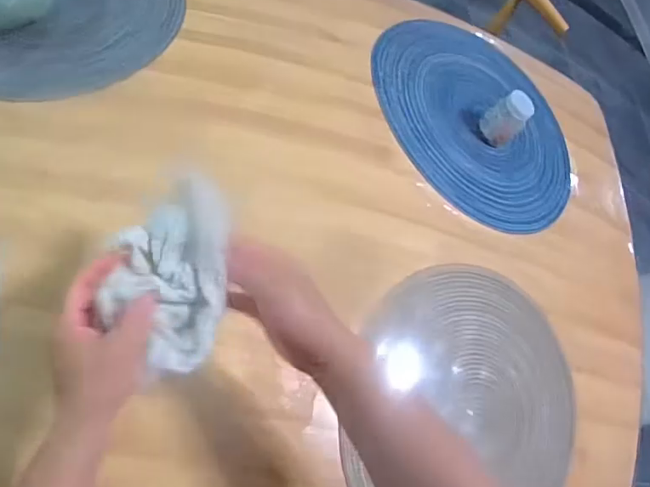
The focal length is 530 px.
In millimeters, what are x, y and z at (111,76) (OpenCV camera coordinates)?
(-229, -201, 552)

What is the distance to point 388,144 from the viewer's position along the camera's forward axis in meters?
0.655

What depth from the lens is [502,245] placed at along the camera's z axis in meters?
0.653

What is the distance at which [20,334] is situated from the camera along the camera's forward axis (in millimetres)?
424

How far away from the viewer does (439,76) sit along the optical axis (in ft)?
2.432

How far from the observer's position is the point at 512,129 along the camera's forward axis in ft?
2.260

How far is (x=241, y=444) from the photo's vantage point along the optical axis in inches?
19.08

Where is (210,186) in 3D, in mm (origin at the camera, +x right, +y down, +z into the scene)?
(-86, -44, 396)

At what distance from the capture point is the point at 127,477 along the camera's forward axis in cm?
42.6

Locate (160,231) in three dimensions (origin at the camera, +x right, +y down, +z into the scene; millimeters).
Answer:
(-117, -10, 367)

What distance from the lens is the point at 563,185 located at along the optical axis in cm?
75.1

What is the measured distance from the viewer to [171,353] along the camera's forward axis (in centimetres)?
35.9
